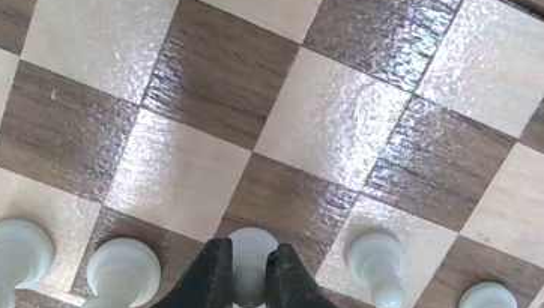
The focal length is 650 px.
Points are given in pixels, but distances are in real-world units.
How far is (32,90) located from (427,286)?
118mm

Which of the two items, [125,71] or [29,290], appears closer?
[125,71]

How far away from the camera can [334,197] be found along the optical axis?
0.172m

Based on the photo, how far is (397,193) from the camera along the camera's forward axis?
0.564 ft

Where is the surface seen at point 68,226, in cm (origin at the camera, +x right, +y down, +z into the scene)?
(-5.5, 1.9, 17.2)

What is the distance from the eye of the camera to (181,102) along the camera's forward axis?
161 millimetres

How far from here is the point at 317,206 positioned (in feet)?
0.567

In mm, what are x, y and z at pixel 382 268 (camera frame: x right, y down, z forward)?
(29, 30, 169)

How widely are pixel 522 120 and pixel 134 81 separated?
0.320 ft

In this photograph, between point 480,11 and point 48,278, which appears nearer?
point 480,11

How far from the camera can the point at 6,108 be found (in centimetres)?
16.0

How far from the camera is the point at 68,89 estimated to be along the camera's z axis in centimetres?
15.9

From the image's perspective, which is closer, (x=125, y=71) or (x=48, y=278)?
(x=125, y=71)

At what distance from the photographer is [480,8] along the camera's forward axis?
0.156 m

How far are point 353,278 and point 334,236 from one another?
1.4cm

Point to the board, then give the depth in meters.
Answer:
[232, 95], 0.161 meters

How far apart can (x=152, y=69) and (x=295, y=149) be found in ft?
0.134

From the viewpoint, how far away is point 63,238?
6.84 inches
